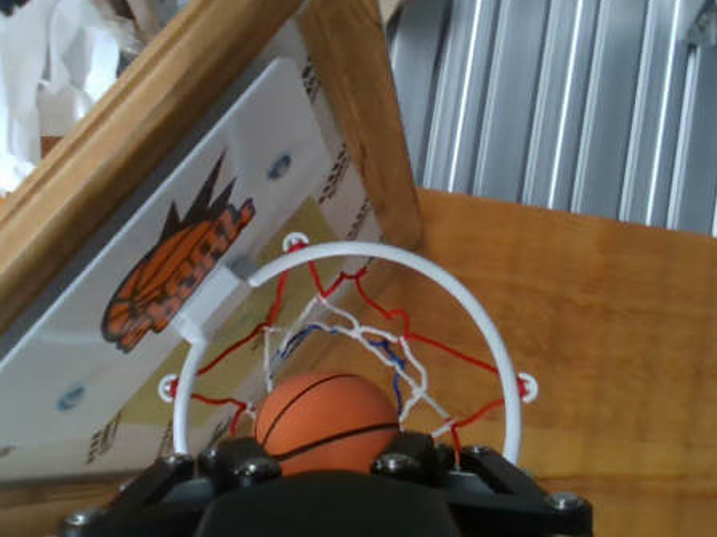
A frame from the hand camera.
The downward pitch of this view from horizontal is 81 deg.
